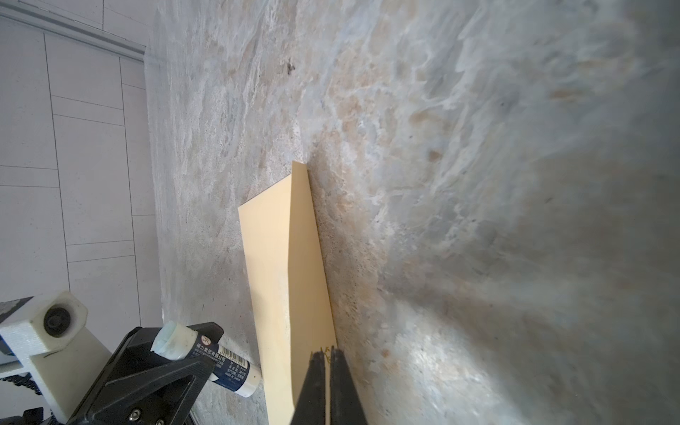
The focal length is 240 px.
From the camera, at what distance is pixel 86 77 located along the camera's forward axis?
0.559 metres

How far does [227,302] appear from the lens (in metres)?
0.280

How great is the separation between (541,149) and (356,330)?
0.112 metres

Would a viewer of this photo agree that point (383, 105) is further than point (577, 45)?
Yes

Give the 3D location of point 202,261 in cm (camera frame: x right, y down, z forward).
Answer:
(-18.1, 4.4, 34.4)

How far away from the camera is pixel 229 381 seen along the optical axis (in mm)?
205

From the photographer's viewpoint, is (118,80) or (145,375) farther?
(118,80)

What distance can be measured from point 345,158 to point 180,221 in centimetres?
39.0

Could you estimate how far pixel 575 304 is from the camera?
0.239 feet

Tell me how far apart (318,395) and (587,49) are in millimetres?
121

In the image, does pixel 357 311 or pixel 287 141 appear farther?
pixel 287 141

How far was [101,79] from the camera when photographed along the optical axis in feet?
1.891

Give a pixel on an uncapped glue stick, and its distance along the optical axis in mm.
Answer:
[230, 370], 205 mm

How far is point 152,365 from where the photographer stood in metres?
0.216

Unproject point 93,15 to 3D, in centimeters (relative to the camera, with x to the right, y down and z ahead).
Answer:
(-49.5, -42.8, 50.9)

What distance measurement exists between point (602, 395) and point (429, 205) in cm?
7.4

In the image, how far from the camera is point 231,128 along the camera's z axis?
0.242 metres

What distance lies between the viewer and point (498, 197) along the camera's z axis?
0.280 feet
